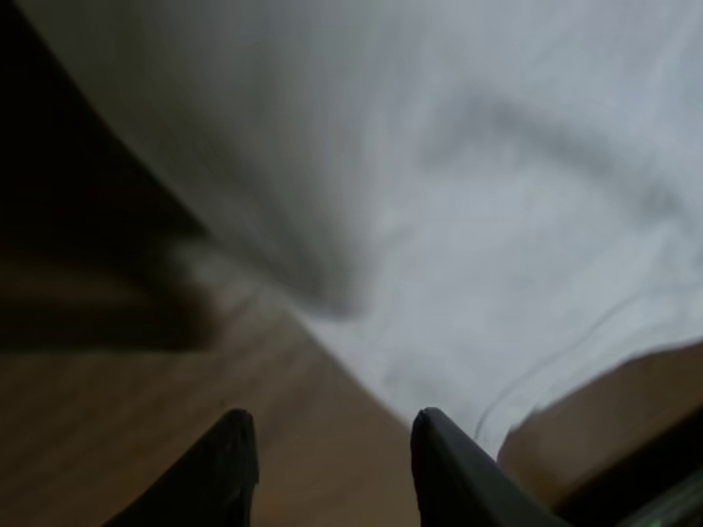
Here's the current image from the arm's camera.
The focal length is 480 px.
[request] I'd like the distance from the camera to the surface at (668, 410).
[reply] approx. 232 millimetres
[request] What is the depth value of the surface at (602, 100)?
[reply] approx. 108 millimetres
[request] Is the surface at (194, 261) less than 170 millimetres out from the lens? Answer yes or no.
[reply] yes
[request] How far into the scene is the surface at (78, 37), counting from the camera?
[reply] approx. 65 millimetres
